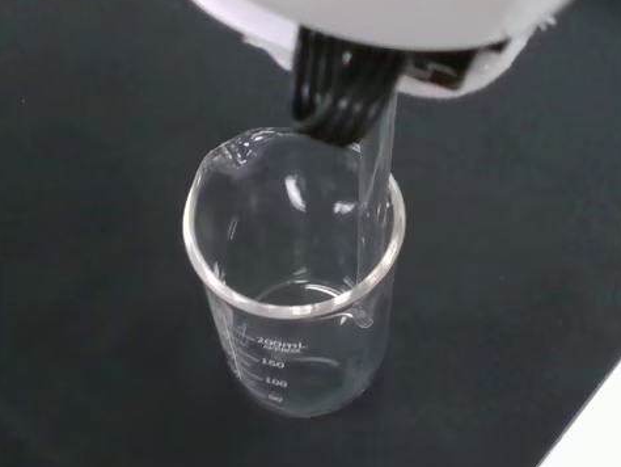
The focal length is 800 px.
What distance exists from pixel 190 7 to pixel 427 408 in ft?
0.82

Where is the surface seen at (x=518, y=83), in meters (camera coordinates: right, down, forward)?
(0.103, -0.074, 0.398)

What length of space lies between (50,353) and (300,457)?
111mm

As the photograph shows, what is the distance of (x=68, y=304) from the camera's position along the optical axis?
34.0 centimetres

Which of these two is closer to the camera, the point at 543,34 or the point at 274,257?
the point at 274,257

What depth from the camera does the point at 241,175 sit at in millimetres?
269

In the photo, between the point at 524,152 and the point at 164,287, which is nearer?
the point at 164,287

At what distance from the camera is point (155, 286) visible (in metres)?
0.34

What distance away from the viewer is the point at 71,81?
0.41 m

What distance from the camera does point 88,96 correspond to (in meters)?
0.40

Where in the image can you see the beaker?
(291, 284)

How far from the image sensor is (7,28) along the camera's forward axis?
428 millimetres

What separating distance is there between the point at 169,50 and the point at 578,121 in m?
0.21

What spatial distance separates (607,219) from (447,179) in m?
0.07

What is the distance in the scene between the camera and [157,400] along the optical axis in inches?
12.44

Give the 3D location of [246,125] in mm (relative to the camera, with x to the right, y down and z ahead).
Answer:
(-31, -53, 389)

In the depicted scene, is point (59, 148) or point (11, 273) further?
point (59, 148)

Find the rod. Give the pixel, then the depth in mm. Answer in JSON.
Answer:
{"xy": [376, 198], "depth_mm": 255}

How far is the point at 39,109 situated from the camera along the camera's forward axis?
0.40 metres
